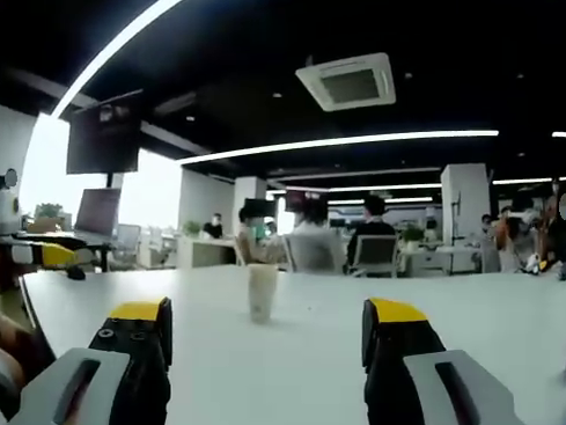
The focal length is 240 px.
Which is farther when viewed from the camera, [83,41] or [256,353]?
[83,41]

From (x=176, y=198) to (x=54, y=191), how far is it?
3.19 m

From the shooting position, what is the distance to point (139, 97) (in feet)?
2.81

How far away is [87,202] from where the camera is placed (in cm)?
96.1

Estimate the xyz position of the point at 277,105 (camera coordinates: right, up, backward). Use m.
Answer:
(-0.074, 1.727, -3.721)

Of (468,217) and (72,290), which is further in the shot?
(468,217)

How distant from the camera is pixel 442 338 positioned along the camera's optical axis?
0.37 m

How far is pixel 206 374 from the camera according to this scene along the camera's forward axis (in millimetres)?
290

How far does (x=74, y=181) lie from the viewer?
346.3cm

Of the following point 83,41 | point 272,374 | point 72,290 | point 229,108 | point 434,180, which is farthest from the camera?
point 434,180

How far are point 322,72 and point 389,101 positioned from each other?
0.94 meters

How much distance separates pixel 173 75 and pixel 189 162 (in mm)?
3074

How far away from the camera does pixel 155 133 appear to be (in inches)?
180.33

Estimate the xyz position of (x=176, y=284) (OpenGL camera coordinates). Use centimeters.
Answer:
(-39.0, -27.6, -82.6)

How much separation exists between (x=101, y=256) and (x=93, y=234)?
0.13 m

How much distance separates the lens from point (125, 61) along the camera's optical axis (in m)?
2.42

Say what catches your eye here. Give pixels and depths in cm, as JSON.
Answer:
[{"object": "ceiling air vent", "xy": [350, 81], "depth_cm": 227.8}, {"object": "table", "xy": [273, 385], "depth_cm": 28.4}]

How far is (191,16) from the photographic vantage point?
6.174ft
